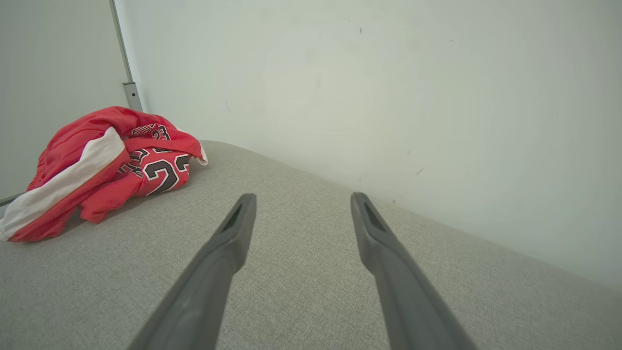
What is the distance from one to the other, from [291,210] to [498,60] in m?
0.385

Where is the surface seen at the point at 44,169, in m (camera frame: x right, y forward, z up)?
(-0.316, 0.271, 0.006)

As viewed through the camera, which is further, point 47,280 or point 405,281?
point 47,280

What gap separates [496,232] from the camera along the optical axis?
1.455 ft

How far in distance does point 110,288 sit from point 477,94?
1.775ft

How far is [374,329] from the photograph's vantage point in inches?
7.49

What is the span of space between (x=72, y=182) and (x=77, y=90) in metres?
0.789

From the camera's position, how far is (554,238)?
39.4 centimetres

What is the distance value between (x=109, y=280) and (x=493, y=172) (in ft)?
1.822

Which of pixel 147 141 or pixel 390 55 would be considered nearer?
pixel 147 141

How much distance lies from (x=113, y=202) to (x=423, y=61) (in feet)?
1.652

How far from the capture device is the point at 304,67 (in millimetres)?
530

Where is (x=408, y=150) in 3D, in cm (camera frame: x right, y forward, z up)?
(19.9, 47.8, 4.7)

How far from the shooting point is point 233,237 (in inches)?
3.19

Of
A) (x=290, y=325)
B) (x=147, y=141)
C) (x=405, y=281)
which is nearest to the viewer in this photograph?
(x=405, y=281)

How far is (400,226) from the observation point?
315mm

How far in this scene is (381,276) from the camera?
0.073 m

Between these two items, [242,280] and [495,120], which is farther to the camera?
[495,120]

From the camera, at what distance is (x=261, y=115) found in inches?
25.65

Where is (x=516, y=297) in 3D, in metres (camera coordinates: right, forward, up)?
(0.209, 0.232, -0.124)

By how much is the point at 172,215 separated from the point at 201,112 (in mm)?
587

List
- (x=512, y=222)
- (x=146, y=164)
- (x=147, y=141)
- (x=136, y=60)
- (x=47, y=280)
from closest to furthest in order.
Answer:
(x=47, y=280) → (x=146, y=164) → (x=147, y=141) → (x=512, y=222) → (x=136, y=60)

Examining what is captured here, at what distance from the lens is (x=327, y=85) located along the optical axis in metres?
0.518
